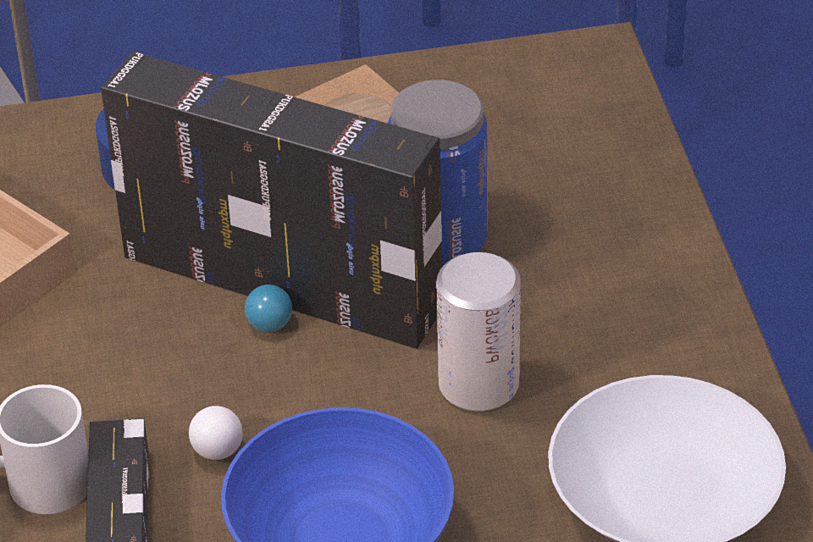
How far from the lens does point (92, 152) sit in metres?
2.200

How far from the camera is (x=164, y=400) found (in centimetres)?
196.9

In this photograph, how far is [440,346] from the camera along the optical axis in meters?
1.925

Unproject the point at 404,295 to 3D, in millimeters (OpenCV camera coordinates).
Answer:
(-2, 20, 1968)

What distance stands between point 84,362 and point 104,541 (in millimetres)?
235

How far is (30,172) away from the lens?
218.2cm

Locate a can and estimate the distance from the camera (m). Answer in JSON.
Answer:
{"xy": [478, 331], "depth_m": 1.884}

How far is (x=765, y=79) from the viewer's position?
3.587 meters

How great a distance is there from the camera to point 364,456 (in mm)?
1886

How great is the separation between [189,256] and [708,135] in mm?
1581

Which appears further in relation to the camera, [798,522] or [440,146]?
[440,146]

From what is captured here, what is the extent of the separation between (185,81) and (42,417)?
0.982 ft

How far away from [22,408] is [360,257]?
0.982 ft

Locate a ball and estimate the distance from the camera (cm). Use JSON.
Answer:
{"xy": [215, 433], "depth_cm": 189.0}

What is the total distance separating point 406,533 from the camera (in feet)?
6.061

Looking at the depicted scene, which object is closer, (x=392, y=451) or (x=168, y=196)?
(x=392, y=451)

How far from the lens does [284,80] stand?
227.1 centimetres

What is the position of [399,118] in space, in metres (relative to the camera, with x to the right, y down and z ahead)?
(-0.006, -0.127, 1.995)

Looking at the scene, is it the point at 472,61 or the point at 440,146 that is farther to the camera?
the point at 472,61
